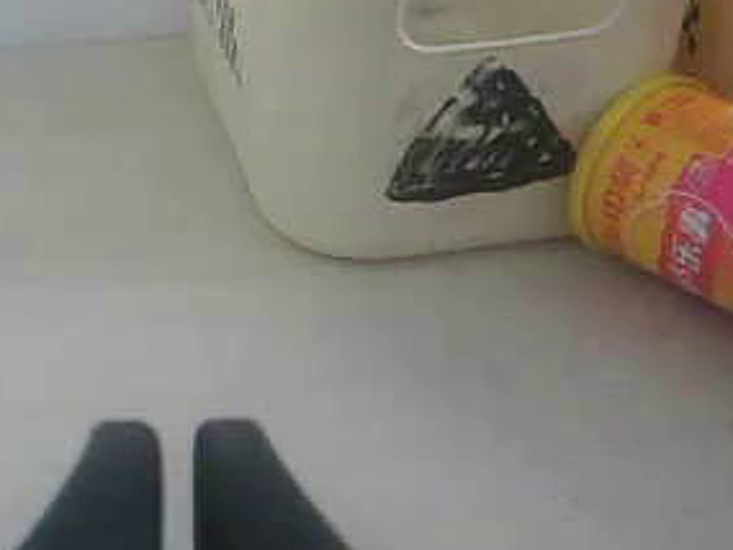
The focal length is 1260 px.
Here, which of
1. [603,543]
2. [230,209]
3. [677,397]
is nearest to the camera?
[603,543]

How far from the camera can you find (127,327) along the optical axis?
45.8 cm

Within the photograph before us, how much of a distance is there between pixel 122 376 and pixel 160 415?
25 mm

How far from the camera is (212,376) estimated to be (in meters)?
0.437

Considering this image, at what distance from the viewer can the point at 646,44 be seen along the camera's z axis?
0.472m

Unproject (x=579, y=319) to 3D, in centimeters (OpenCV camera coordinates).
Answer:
(7.5, 1.6, 47.2)

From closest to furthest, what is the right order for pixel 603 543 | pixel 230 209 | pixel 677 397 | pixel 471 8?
pixel 603 543 → pixel 677 397 → pixel 230 209 → pixel 471 8

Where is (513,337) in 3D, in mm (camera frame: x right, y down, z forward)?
(51, 22, 462)

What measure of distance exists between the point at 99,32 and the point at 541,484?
39.0 cm

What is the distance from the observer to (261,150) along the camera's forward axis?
49.5cm

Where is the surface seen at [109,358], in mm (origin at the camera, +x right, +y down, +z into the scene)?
(-91, 30, 442)

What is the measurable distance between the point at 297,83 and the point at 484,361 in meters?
0.118

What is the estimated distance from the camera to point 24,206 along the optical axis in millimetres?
524

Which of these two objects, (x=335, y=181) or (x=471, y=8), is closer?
(x=335, y=181)

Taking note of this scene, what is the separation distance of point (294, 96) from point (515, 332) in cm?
11.6

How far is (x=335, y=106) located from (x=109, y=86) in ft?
0.692

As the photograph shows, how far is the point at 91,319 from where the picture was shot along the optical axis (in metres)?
0.460

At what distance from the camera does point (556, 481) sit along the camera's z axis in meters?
0.403

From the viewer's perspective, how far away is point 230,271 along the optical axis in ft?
1.609

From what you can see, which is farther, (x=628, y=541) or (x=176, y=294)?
(x=176, y=294)

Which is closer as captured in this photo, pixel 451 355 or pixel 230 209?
pixel 451 355

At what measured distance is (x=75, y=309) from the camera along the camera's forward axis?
465mm

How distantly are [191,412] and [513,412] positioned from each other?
0.346 feet
